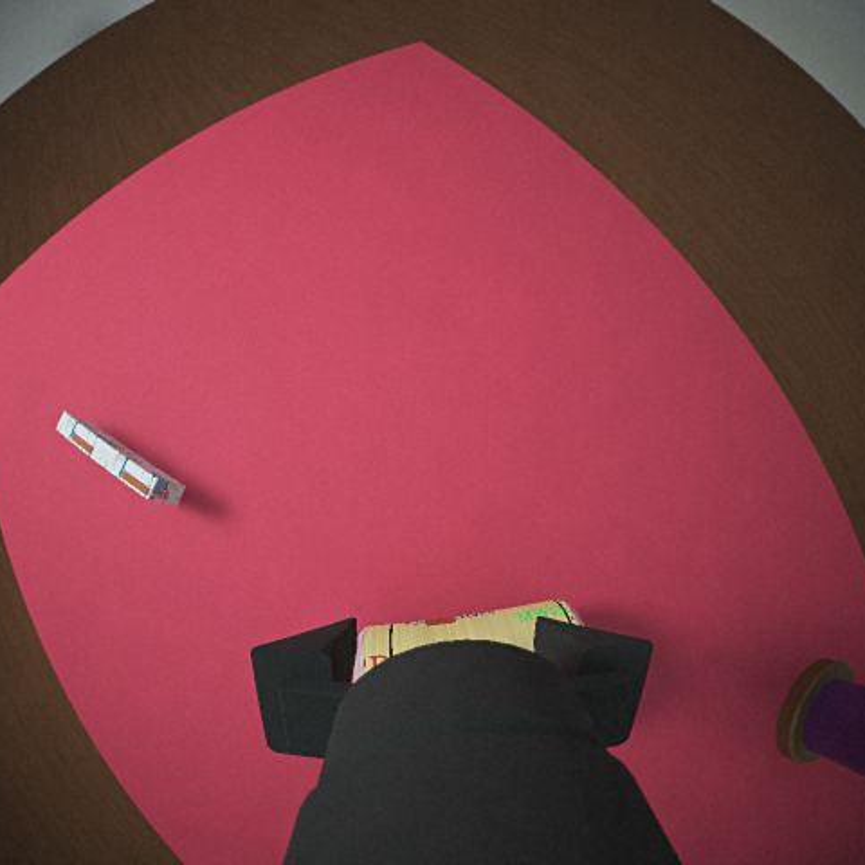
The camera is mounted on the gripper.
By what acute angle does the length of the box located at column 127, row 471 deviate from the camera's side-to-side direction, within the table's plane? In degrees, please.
25
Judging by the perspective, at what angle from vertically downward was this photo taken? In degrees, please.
14
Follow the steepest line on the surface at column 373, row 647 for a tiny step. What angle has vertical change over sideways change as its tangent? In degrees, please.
58
